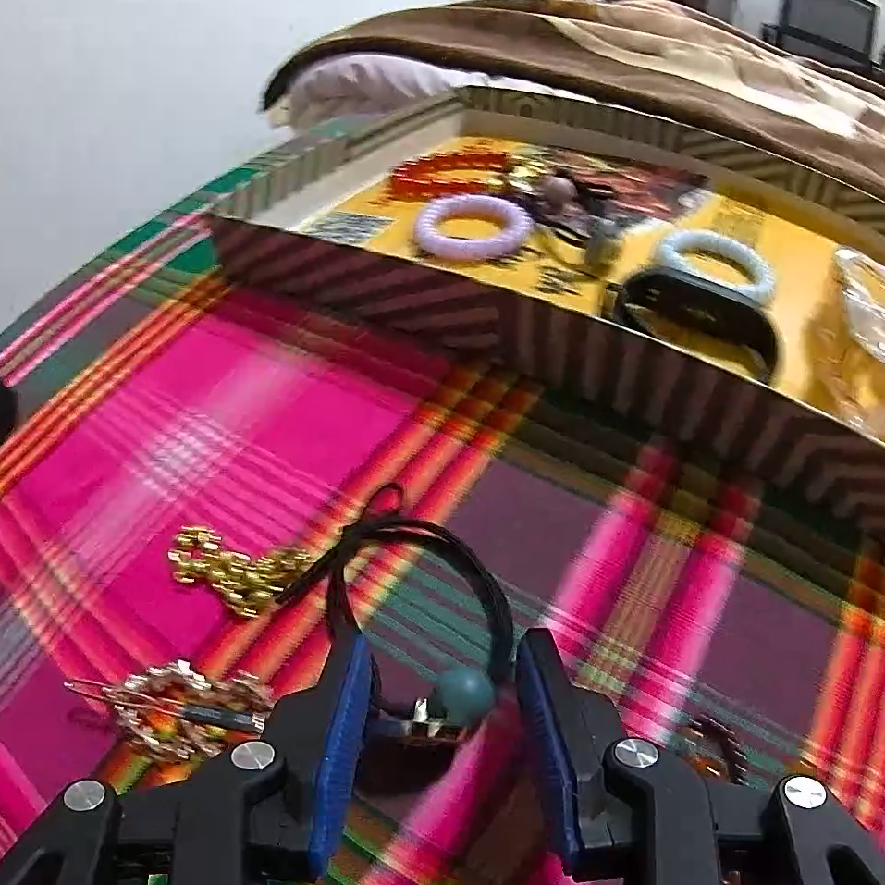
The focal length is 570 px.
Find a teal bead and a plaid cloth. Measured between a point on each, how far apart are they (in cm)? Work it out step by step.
Teal bead: at (460, 699), depth ≈ 11.2 cm
Plaid cloth: at (147, 361), depth ≈ 20.4 cm
Offset in the image plane ≈ 15.6 cm
Depth offset = 20.4 − 11.2 = 9.2 cm
Straight-line distance = √(offset in the image plane² + depth offset²) = √(15.6² + 9.2²) = 18.1 cm
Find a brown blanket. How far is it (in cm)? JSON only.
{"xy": [651, 56], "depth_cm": 64.6}
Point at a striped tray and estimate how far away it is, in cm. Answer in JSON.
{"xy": [707, 407], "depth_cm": 14.4}
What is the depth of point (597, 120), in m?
0.289
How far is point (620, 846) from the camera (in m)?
0.065
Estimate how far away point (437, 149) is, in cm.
31.5
